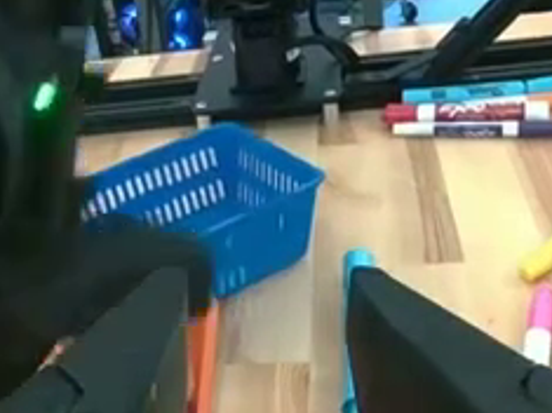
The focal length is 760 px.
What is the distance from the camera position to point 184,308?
92mm

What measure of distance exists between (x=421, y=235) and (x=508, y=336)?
0.323 feet

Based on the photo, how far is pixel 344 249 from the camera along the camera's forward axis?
47.7cm

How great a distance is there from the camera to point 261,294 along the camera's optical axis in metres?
0.45

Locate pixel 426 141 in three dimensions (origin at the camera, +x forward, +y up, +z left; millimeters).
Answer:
(579, 49, -110)

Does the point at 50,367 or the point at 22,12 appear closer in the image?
the point at 50,367

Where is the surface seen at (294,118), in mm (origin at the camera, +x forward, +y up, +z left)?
(643, 74, -14)

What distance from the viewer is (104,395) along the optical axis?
6.8 centimetres

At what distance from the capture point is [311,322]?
42.2cm

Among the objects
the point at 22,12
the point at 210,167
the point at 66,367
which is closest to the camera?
the point at 66,367

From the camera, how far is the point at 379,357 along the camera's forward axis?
0.09m

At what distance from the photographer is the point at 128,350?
78 mm

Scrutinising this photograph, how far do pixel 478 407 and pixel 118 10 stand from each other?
2619 mm

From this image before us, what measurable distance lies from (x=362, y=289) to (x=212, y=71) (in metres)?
0.61

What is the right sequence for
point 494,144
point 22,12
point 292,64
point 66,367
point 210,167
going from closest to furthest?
point 66,367 → point 22,12 → point 210,167 → point 494,144 → point 292,64

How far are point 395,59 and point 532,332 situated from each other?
0.34 m

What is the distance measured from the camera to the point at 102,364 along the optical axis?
0.07m

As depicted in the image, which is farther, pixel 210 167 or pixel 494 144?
pixel 494 144

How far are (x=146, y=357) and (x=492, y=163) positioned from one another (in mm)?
497

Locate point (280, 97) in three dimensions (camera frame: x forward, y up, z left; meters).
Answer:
(0.635, 0.091, -0.002)

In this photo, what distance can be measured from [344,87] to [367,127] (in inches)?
1.72

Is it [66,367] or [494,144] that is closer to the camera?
[66,367]

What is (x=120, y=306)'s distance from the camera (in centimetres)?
9.1
